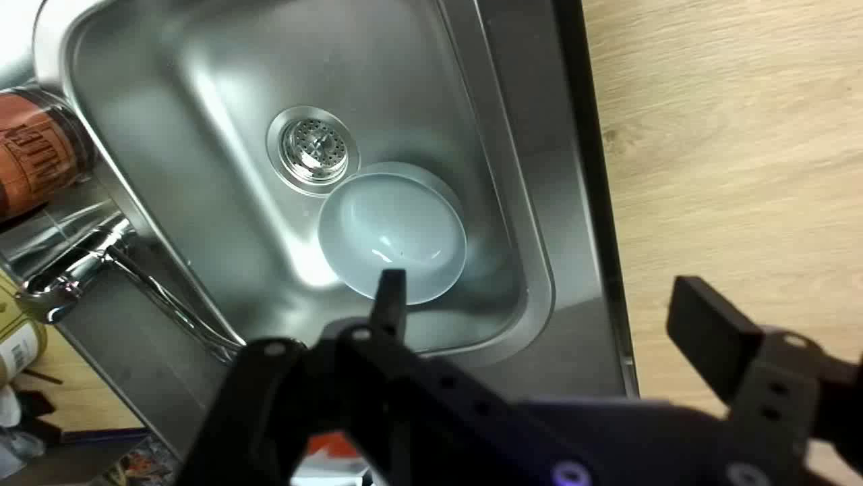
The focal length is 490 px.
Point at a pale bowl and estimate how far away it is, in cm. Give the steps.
Location: (391, 232)
Edge pixels: (319, 219), (467, 243)
Size in pixels = √((467 − 319)² + (243 − 219)²) = 150 px
Physical size ≈ 17.7 cm
Distance from the camera = focal length × physical size / size in pixels = 490 × 17.7 / 150 = 57.8 cm
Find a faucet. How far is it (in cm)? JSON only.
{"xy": [75, 270], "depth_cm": 47.0}
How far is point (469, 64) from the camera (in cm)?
36.0
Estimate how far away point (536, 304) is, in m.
0.460
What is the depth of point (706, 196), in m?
0.382
